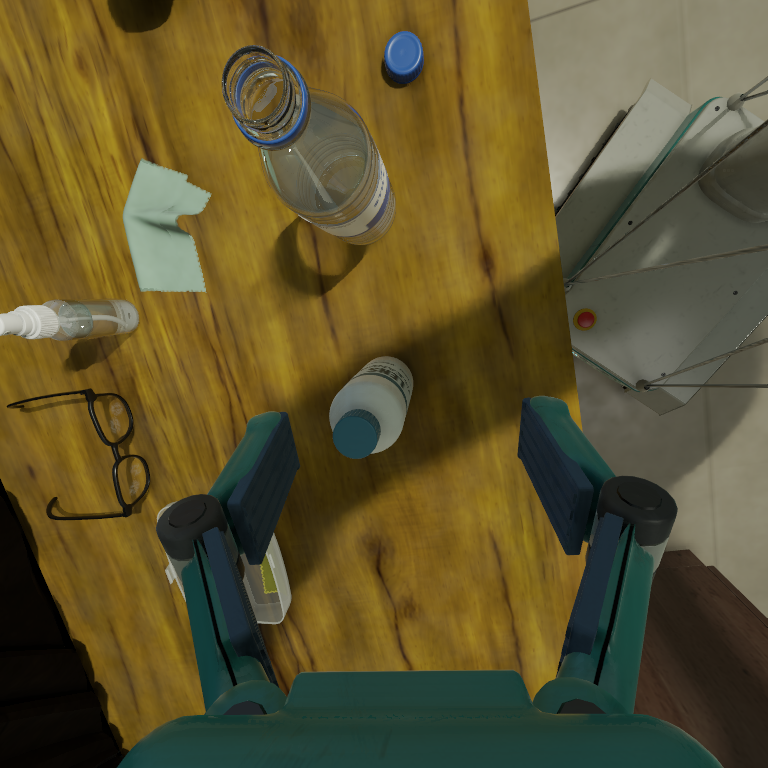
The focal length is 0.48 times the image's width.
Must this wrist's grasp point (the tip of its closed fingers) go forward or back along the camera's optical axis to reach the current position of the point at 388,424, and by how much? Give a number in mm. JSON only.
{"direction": "forward", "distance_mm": 120}

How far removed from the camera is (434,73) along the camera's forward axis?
1.044 feet

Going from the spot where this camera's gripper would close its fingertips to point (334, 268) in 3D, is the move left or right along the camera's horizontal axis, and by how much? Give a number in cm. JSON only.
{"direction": "left", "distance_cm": 5.3}

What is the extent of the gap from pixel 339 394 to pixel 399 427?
0.151ft

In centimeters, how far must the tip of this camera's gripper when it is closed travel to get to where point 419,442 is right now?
26.0

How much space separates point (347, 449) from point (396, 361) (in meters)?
0.141

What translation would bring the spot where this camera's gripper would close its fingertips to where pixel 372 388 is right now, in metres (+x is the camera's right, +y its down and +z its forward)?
(-0.015, -0.017, 0.123)

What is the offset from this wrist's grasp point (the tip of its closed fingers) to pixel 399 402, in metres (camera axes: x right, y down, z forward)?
(0.003, -0.008, 0.129)

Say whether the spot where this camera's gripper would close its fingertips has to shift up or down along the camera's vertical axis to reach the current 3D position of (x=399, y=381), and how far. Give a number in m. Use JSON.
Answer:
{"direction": "up", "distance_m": 0.022}

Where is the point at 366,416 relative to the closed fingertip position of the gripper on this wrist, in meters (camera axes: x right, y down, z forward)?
(-0.018, -0.001, 0.099)

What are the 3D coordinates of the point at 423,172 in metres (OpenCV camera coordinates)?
(0.034, -0.182, 0.336)

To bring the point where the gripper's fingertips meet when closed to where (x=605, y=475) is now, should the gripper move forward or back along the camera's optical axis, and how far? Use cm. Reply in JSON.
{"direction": "back", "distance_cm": 3.8}

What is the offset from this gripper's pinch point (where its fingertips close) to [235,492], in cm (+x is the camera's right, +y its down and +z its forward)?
(-4.6, 0.8, -3.2)

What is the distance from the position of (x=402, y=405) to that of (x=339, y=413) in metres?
0.044

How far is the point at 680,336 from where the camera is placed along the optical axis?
823 millimetres

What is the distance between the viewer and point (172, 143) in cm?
35.8

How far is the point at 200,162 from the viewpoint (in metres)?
0.358

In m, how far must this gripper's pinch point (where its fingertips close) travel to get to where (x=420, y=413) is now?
0.250

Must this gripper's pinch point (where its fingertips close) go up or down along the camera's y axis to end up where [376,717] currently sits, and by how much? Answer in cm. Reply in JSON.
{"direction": "down", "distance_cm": 2.1}

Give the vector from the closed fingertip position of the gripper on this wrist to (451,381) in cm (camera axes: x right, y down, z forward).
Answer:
(5.7, -2.3, 23.8)
